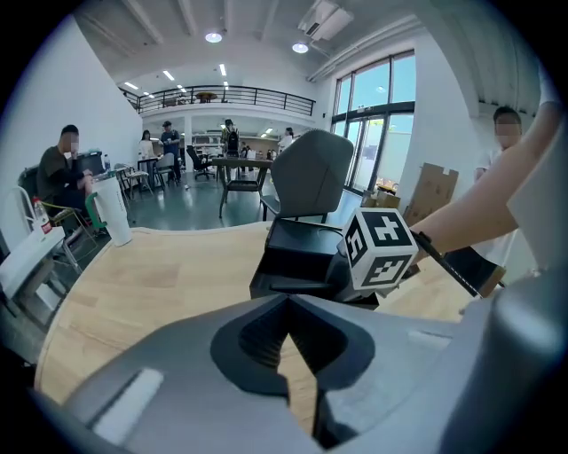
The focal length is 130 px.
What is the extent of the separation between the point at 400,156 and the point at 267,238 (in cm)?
374.0

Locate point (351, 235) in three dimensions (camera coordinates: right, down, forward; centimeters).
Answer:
(8.7, 1.0, 16.5)

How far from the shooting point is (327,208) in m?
0.74

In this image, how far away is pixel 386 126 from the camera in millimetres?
2374

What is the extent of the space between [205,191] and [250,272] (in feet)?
8.68

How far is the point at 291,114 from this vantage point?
446.5cm

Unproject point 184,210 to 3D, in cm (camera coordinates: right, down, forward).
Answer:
(-137.9, -23.7, 157.5)

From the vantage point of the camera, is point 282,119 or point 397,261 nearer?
point 397,261

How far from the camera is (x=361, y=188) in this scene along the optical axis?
3.58m

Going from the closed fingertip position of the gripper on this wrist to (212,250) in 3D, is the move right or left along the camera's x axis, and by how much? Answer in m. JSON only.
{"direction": "left", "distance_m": 0.215}

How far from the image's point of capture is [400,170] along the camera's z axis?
2.36 m

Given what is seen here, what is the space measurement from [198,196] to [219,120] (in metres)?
4.27

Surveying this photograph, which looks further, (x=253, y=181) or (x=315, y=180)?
(x=253, y=181)

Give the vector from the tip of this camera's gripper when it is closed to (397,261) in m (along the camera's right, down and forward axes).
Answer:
(0.113, -0.018, 0.007)

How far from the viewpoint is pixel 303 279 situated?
32.7 centimetres

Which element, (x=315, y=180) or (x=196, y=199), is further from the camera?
(x=196, y=199)

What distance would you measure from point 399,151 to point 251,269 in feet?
12.69

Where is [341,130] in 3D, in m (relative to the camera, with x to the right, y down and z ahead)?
(1.959, -3.388, 3.855)

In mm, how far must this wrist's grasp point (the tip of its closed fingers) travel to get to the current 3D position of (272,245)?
201

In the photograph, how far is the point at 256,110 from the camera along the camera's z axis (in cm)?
408.9

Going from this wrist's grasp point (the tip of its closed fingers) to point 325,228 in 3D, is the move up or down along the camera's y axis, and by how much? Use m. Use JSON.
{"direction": "up", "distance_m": 0.052}

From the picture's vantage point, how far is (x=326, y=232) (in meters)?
0.37

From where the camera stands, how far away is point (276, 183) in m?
0.57

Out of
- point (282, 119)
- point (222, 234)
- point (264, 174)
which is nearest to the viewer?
point (222, 234)

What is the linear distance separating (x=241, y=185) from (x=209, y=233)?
119.0 centimetres

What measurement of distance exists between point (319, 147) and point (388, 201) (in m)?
2.51

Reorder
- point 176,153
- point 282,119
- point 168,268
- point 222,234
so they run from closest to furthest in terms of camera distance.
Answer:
1. point 168,268
2. point 222,234
3. point 176,153
4. point 282,119
